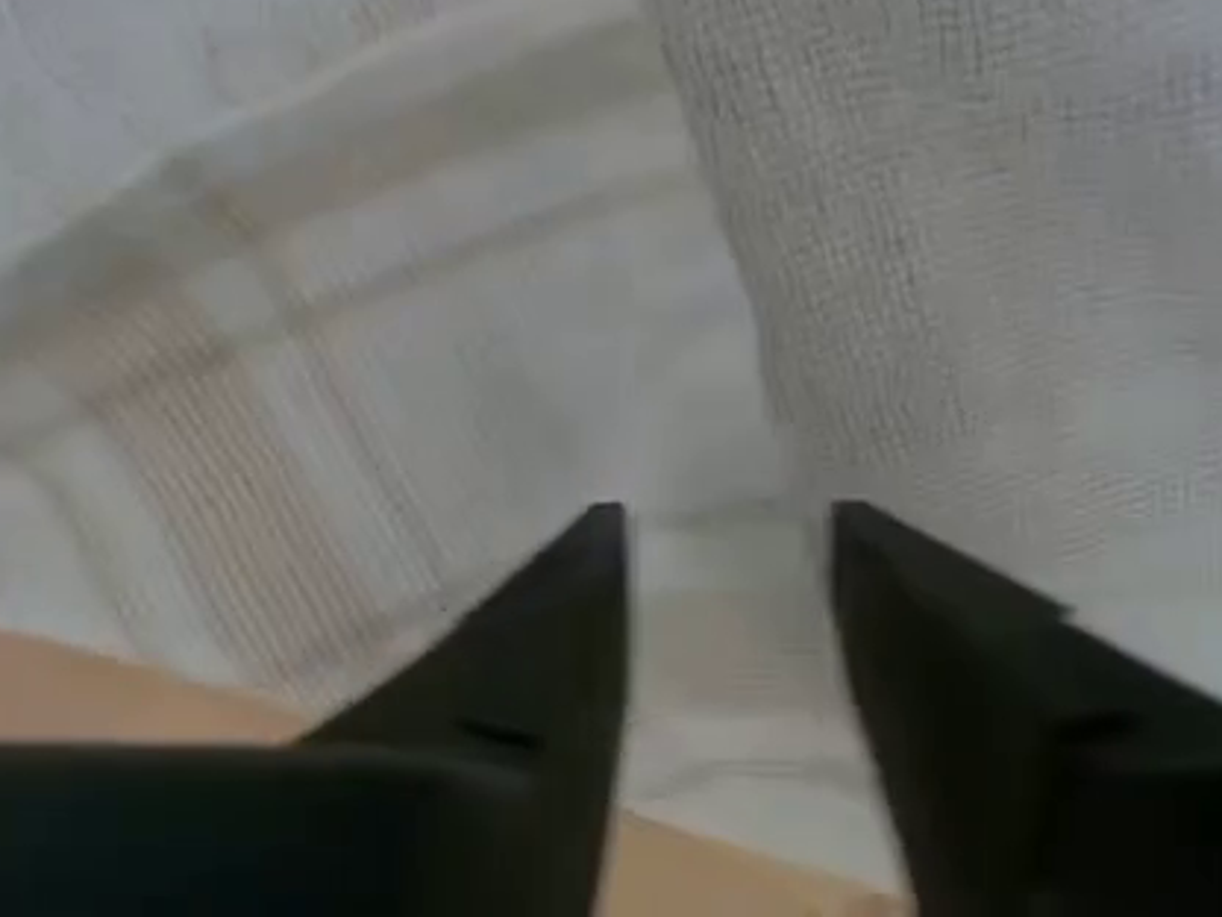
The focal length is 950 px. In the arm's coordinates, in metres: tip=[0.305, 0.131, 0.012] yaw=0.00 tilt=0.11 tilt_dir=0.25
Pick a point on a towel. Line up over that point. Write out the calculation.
Towel: at (724, 583)
Spot straight below the gripper: (705, 499)
Error right in the picture ≈ 0.003 m
Error up in the picture ≈ -0.013 m
Picture right, in the arm's axes = (cos(yaw), sin(yaw)) = (cos(0.00), sin(0.00)) = (1.000, 0.000)
Picture up, in the arm's axes = (-sin(yaw), cos(yaw)) = (0.000, 1.000)
Move = error right × picture right + error up × picture up = 0.003 × (1.000, 0.000) + (-0.013) × (0.000, 1.000) = (0.003, -0.013) m
Goal = tip + move = (0.305, 0.131) + (0.003, -0.013) = (0.308, 0.118) m
Length of the move = √(0.003² + (-0.013)²) = 0.013 m
Lined up to begin with (within 0.02 m)? 0.013 < 0.02, so yes
